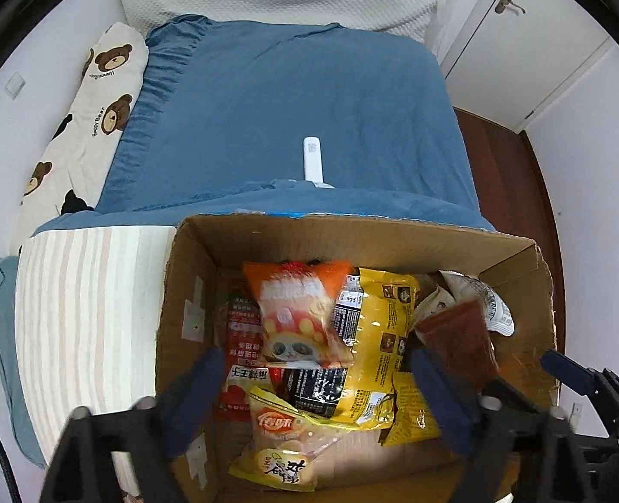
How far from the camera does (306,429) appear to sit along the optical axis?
0.549ft

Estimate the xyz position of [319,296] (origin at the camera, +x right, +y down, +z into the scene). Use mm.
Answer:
(7, 33, 189)

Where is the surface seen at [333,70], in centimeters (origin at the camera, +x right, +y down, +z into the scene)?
(8.1, -65.5, 78.7)

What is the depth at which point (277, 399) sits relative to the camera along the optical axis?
0.171 metres

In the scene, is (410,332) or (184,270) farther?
(410,332)

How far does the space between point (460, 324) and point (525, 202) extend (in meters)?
1.747

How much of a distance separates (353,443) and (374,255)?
18.9cm

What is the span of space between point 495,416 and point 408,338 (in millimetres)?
176

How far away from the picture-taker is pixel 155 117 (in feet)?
2.276

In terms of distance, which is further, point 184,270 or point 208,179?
point 208,179

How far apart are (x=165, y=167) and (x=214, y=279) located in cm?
59.2

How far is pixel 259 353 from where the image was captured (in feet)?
0.741

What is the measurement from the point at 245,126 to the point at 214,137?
0.316 ft

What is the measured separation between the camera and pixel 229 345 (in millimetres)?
226

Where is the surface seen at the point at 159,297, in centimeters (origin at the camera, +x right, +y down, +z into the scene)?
(-15.3, 4.4, 23.6)

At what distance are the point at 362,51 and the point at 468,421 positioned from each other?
1.175 m

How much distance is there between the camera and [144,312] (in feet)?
0.758

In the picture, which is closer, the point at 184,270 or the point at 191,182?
the point at 184,270

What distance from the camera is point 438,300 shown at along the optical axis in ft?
0.804

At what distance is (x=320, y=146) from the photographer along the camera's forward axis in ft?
2.312

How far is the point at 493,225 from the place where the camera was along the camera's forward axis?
1210mm

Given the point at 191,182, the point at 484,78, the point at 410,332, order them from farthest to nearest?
the point at 484,78 > the point at 191,182 > the point at 410,332

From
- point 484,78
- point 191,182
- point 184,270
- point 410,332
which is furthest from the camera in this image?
point 484,78
